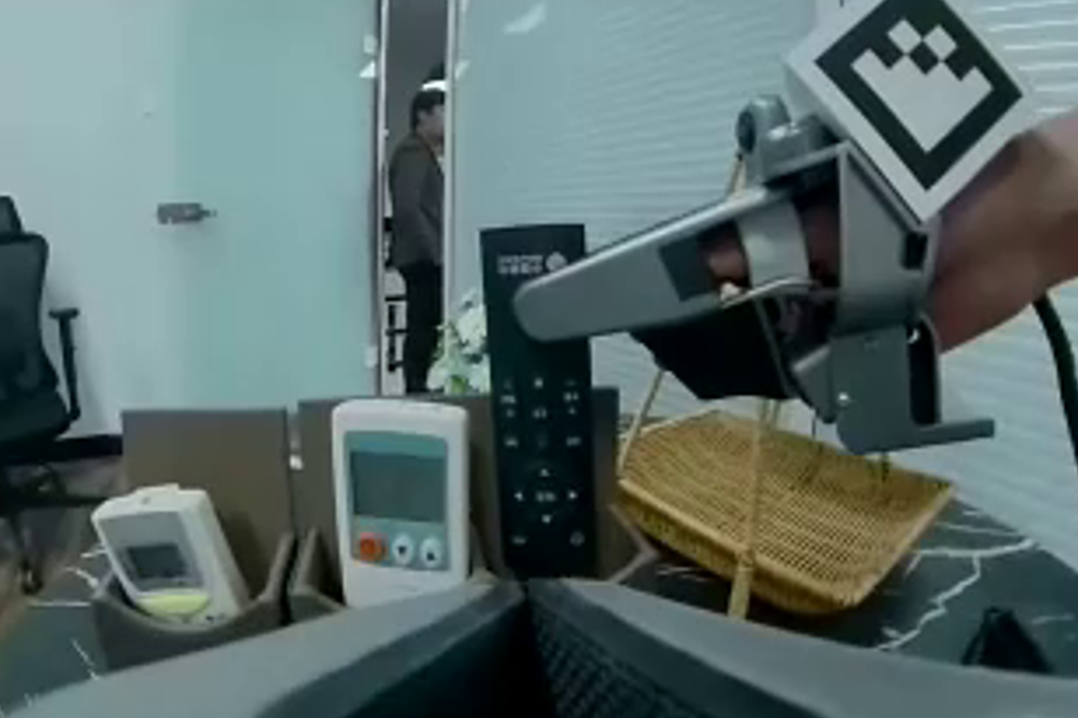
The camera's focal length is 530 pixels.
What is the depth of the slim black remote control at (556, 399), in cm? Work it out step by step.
Real size: about 4.1 cm
Opposite edges: (491, 403), (592, 398)
Apparent size = sqrt((592 - 491)^2 + (403 - 398)^2) = 101 px
Depth = focal length * real size / apparent size = 530 * 4.1 / 101 = 21.5 cm
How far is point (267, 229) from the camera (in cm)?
203.4
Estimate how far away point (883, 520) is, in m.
0.367
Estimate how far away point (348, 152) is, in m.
2.158
